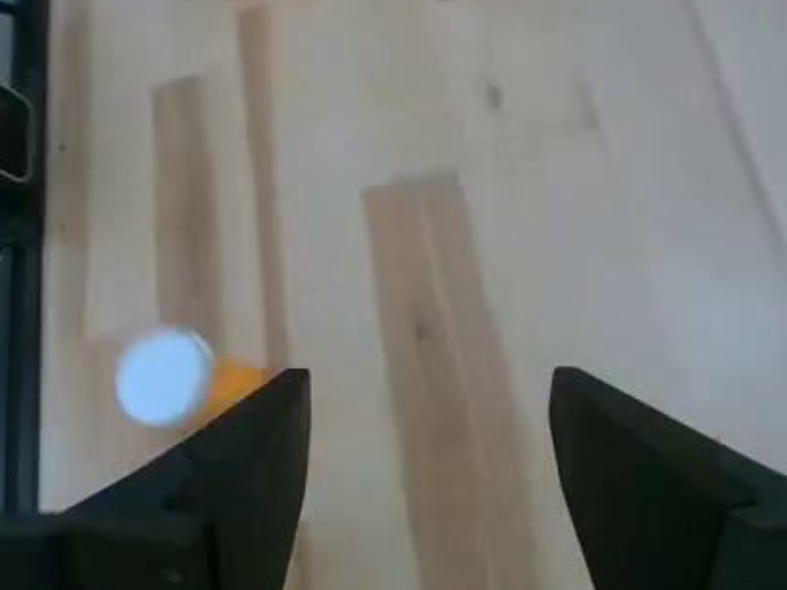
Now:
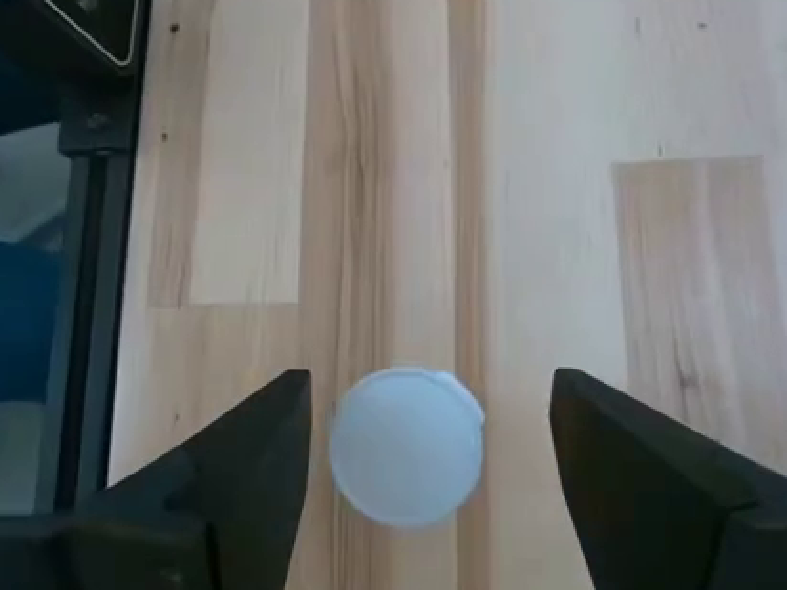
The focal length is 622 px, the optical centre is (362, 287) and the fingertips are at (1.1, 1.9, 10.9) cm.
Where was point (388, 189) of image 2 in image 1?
[214, 237]
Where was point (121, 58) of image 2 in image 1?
[21, 176]
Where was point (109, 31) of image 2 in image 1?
[10, 160]
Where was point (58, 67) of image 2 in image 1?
out of view
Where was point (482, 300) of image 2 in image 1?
[282, 301]
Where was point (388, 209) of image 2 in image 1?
[215, 250]
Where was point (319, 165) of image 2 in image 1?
[167, 228]
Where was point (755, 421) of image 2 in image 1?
[469, 353]
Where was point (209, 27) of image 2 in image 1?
[86, 144]
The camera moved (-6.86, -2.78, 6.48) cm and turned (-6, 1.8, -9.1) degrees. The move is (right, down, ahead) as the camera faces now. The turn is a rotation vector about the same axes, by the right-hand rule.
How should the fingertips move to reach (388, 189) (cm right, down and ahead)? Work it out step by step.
Same point in image 1: (214, 237)
Lens distortion: small
Corrected for the turn = (214, 237) rotated by (6, -1.8, 9.1) degrees = (206, 145)
Shift in x = 206 - 388 = -182 px
Pixels from centre = 206 - 362 = -156 px
Depth = (focal length · move right - pixels from centre · move ahead) / shift = (622 · (-6.86) - (-156) · 6.48) / (-182) = (-4266.92 - (-1010.88)) / (-182) = -3256.04 / (-182) = 17.9 cm
Right of the camera = (x - centre x) · depth / focal length = (388 - 362) · 17.9 / 622 = 0.7 cm
Down from the camera = (y - centre y) · depth / focal length = (189 - 287) · 17.9 / 622 = -2.8 cm
Offset = (right, down, depth) - fingertips = (0.7, -2.8, 17.9) - (1.1, 1.9, 10.9) = (-0.4, -4.7, 7.0) cm
If I closed now, would that point be between the fingertips? no
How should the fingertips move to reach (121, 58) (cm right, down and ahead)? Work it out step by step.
Same point in image 1: (21, 176)
Lens distortion: small
Corrected for the turn = (21, 176) rotated by (6, -1.8, 9.1) degrees = (13, 48)
Shift in x = 13 - 121 = -108 px
Pixels from centre = 13 - 362 = -349 px
Depth = (focal length · move right - pixels from centre · move ahead) / shift = (622 · (-6.86) - (-349) · 6.48) / (-108) = (-4266.92 - (-2261.52)) / (-108) = -2005.4 / (-108) = 18.6 cm
Right of the camera = (x - centre x) · depth / focal length = (121 - 362) · 18.6 / 622 = -7.2 cm
Down from the camera = (y - centre y) · depth / focal length = (58 - 287) · 18.6 / 622 = -6.8 cm
Offset = (right, down, depth) - fingertips = (-7.2, -6.8, 18.6) - (1.1, 1.9, 10.9) = (-8.3, -8.7, 7.7) cm
If I closed now, would that point be between the fingertips? no
